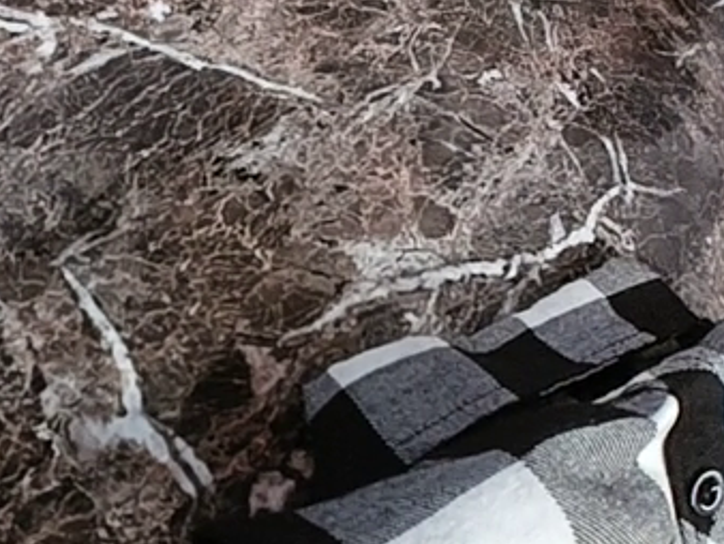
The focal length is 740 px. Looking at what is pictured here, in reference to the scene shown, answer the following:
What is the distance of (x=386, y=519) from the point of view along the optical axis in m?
0.136

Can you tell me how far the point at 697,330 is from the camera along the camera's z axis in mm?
247

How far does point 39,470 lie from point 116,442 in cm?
2.2

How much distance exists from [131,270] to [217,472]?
6.0 centimetres

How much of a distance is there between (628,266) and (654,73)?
146 mm

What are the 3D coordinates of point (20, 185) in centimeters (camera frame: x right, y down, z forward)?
(-9.4, -2.5, 18.8)

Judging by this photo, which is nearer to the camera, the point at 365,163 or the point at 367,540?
the point at 367,540

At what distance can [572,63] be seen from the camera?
0.330 meters

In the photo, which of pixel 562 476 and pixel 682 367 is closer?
pixel 562 476

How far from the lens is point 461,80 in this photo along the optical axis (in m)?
0.287

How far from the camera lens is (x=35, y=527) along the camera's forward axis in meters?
0.160

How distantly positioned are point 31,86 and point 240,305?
9.2 cm

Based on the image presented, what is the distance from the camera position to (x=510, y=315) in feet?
0.834

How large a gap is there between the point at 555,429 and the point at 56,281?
0.131 metres

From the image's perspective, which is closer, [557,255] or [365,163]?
[365,163]

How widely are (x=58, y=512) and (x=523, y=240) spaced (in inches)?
7.34

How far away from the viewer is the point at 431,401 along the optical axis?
0.650 ft

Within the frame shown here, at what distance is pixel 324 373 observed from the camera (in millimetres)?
208

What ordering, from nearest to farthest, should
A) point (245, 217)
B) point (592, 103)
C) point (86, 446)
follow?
point (86, 446)
point (245, 217)
point (592, 103)

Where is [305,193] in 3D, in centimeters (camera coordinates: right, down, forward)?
(-1.8, -2.5, 23.2)

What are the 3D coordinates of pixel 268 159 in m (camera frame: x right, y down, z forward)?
(-0.029, -0.036, 0.230)

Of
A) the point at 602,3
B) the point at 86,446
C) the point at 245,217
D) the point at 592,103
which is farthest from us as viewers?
the point at 602,3

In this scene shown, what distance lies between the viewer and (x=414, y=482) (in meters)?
0.146
